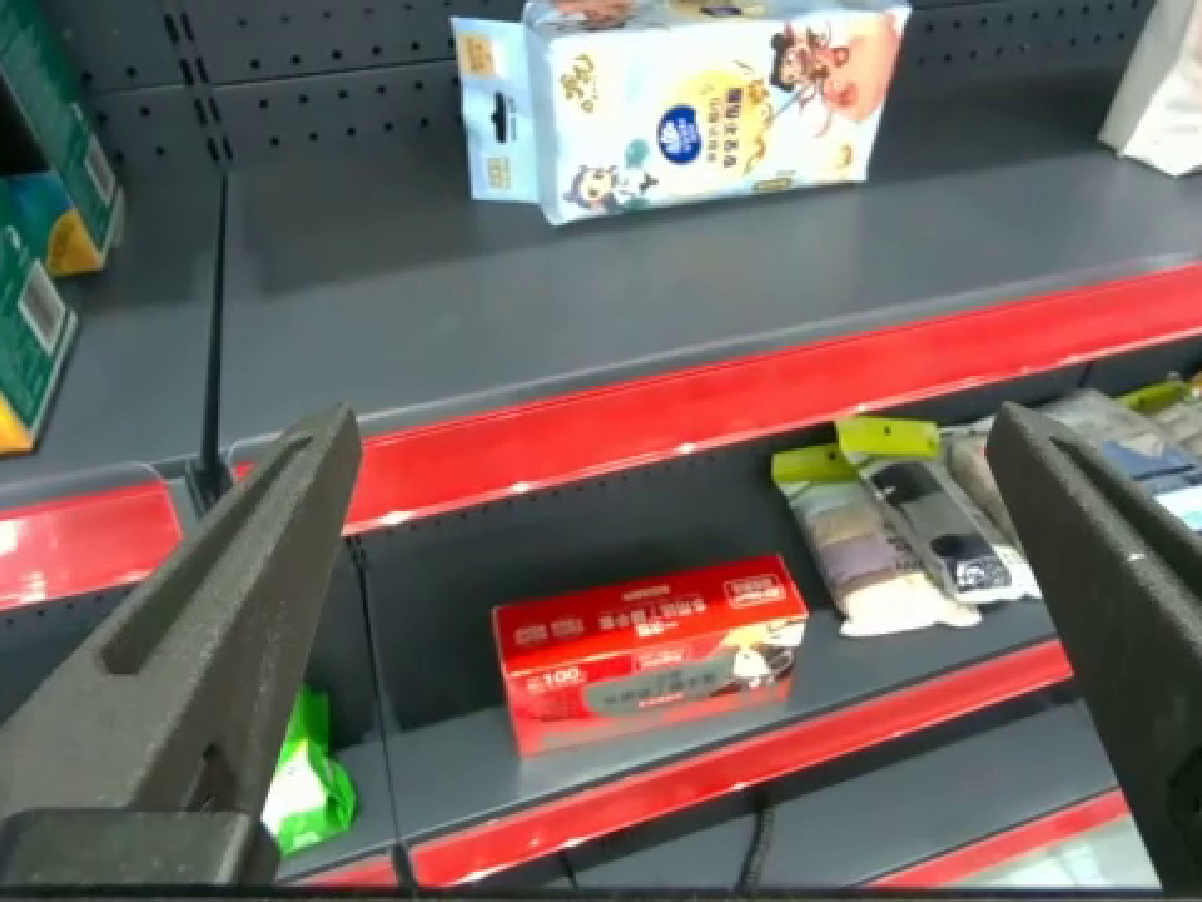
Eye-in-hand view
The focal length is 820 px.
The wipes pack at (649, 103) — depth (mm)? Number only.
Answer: 439
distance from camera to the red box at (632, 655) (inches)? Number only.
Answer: 24
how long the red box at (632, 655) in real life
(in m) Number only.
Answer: 0.23
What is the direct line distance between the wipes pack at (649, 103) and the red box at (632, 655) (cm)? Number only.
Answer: 38
